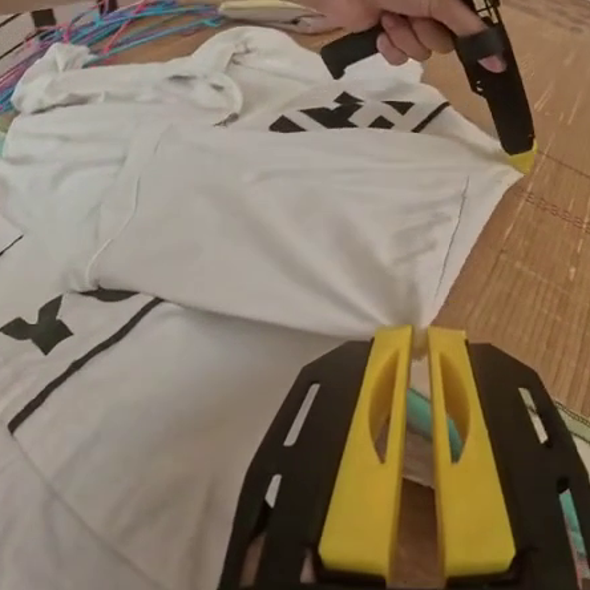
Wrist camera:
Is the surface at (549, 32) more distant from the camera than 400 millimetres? yes
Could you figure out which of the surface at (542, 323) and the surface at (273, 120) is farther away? the surface at (273, 120)
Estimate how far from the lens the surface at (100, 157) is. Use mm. 332 millimetres
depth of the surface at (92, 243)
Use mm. 266 millimetres
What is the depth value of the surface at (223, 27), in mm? 606 millimetres
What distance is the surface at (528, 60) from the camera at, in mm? 505 millimetres
